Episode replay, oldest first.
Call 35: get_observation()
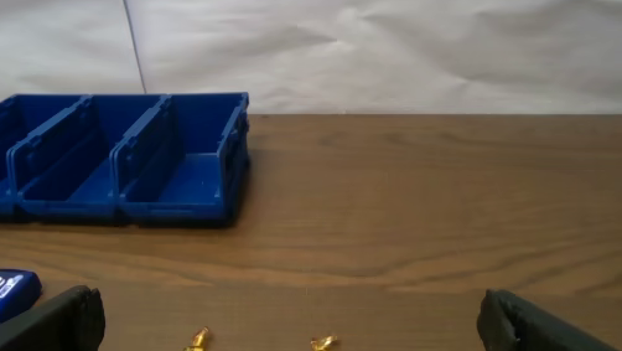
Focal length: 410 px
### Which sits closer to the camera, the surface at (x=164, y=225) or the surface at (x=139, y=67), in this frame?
the surface at (x=164, y=225)

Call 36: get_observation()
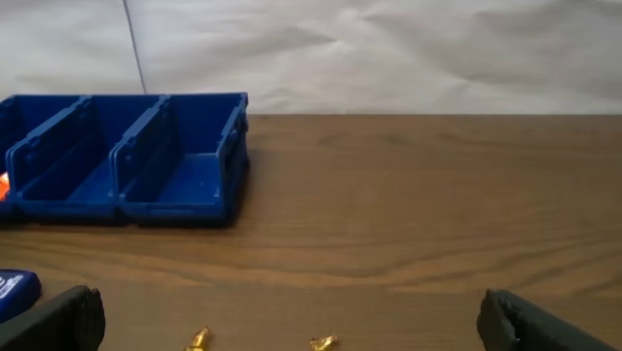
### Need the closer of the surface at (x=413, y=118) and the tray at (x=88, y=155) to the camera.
the tray at (x=88, y=155)

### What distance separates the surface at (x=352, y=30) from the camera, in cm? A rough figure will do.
approx. 54 centimetres

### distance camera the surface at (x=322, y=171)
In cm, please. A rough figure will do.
approx. 48 centimetres

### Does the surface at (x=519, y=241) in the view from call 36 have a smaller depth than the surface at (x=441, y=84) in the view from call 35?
yes

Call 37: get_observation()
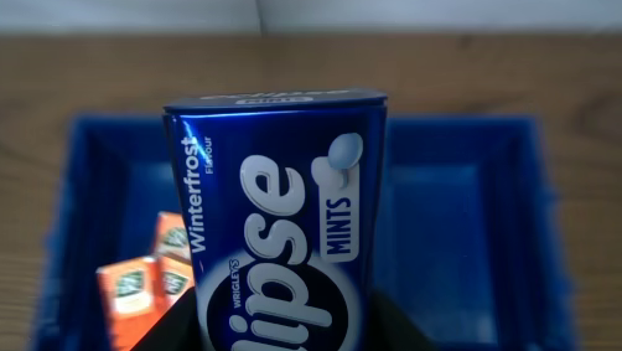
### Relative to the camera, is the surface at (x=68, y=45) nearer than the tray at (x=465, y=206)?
no

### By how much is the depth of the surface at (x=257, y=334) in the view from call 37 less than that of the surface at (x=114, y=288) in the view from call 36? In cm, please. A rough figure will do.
25 centimetres

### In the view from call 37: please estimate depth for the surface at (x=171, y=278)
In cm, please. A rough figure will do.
approx. 28 centimetres

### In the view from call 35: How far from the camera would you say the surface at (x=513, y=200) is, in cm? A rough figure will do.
approx. 43 centimetres

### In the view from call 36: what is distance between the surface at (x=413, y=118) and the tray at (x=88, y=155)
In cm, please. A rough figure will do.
approx. 43 centimetres

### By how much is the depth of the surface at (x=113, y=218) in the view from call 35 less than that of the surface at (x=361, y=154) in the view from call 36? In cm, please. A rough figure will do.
13 centimetres

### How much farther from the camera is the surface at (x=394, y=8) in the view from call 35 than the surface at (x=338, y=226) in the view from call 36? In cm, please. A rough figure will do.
13 centimetres

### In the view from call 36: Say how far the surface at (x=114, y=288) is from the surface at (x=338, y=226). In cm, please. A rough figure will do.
approx. 20 centimetres

